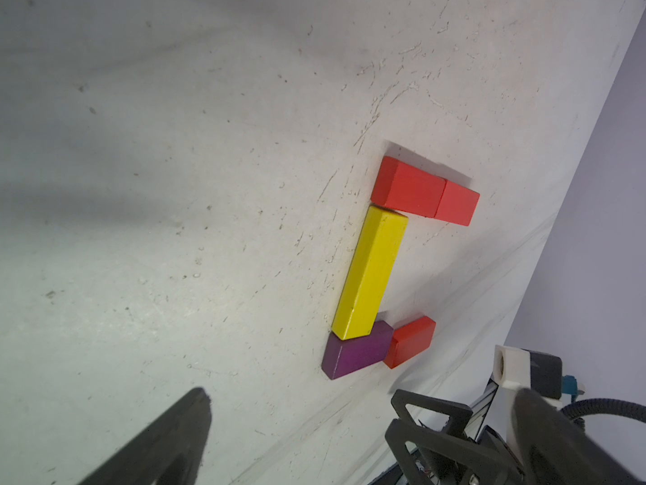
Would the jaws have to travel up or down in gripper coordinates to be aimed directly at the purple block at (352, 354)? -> down
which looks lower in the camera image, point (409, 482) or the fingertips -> point (409, 482)
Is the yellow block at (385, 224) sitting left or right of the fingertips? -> right
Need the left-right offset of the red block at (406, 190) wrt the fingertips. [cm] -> 2.7 to the right
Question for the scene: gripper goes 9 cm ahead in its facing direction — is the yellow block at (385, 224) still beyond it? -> yes
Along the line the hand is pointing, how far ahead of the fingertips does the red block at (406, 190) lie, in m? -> 0.128
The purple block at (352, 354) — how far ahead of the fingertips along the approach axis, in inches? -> 3.9
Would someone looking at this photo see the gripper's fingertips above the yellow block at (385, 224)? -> no
